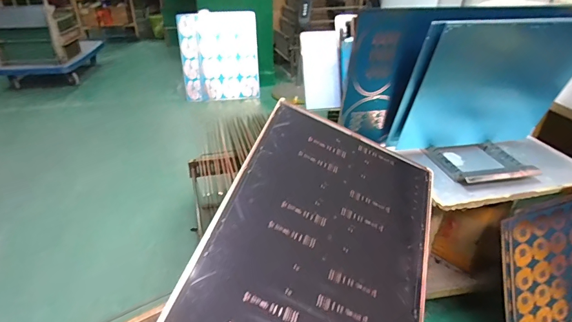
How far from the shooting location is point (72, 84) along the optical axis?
2.494 metres

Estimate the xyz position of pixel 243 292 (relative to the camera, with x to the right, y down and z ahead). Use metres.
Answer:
(-0.041, 0.126, 0.345)

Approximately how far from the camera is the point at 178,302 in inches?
12.89

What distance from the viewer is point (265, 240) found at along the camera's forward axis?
0.380m

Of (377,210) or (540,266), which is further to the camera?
(540,266)

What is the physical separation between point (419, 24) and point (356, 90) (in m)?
0.181

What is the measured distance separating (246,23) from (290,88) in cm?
48.6

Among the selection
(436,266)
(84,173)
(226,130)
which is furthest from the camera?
(84,173)

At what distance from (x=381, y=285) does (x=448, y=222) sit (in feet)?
2.363

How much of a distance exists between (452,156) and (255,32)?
5.539ft

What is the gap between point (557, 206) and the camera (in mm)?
840

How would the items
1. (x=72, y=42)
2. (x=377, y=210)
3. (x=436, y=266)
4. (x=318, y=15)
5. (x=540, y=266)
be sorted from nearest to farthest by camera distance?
1. (x=377, y=210)
2. (x=540, y=266)
3. (x=436, y=266)
4. (x=72, y=42)
5. (x=318, y=15)

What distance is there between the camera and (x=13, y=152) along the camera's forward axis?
5.869 feet

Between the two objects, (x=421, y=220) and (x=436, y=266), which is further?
(x=436, y=266)

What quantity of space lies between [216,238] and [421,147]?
2.358ft

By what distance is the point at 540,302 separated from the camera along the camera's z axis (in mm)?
865

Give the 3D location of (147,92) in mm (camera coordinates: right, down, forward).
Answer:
(-930, -457, 2413)

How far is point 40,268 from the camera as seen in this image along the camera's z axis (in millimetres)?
1223

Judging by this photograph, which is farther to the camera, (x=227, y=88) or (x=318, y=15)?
(x=318, y=15)

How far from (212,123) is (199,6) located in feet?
2.527

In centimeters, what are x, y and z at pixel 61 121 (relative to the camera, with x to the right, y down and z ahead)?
(-129.7, -22.6, 207.8)

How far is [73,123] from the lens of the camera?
6.735ft

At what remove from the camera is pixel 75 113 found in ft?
7.152
